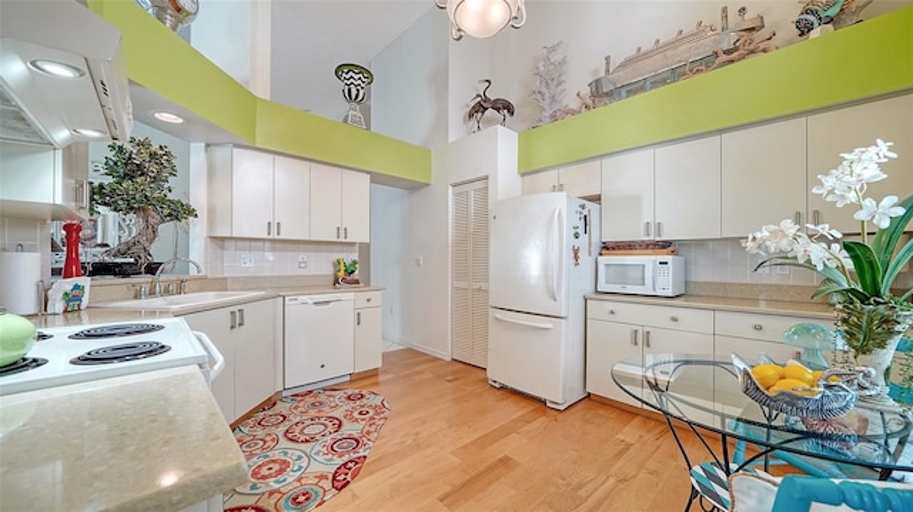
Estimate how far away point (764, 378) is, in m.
1.084
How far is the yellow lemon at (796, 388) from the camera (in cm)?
102.2
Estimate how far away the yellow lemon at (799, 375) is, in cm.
106.2
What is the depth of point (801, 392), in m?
1.025
